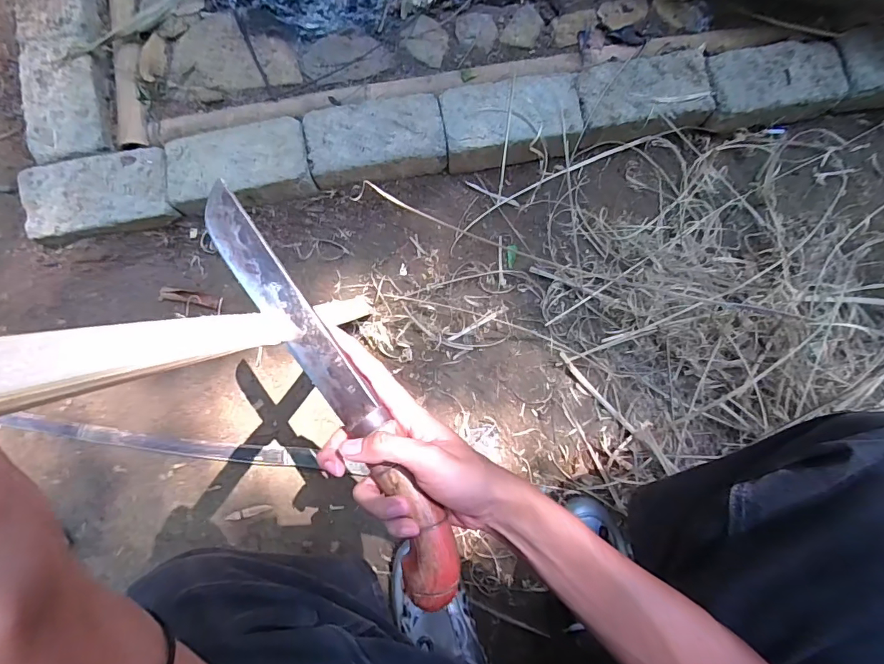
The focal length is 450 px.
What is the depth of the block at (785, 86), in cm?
72.1
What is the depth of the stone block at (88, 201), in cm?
68.4
